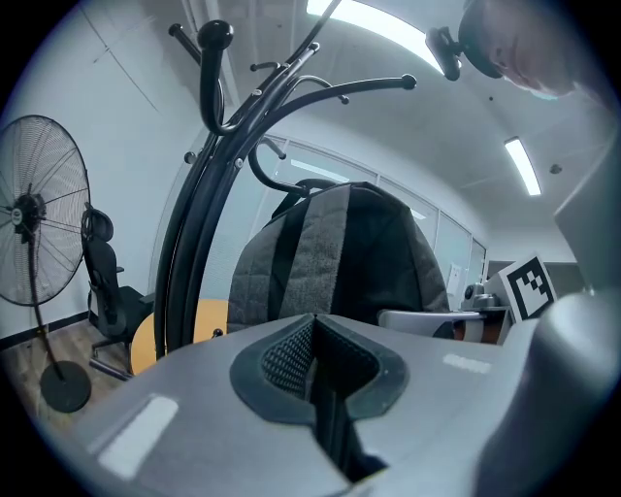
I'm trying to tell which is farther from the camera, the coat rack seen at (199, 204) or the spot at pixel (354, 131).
spot at pixel (354, 131)
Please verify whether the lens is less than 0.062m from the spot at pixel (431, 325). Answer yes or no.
no
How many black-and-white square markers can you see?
There is one black-and-white square marker, over on the right.
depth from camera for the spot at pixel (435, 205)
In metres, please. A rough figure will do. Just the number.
1.6
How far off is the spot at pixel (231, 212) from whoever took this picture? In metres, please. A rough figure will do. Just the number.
1.2
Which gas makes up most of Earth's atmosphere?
Nitrogen makes up most of Earth's atmosphere.
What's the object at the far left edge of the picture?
It's a black pedestal fan with a round wire guard.
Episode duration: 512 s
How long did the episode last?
The episode lasted 512 s.
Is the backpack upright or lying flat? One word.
Upright
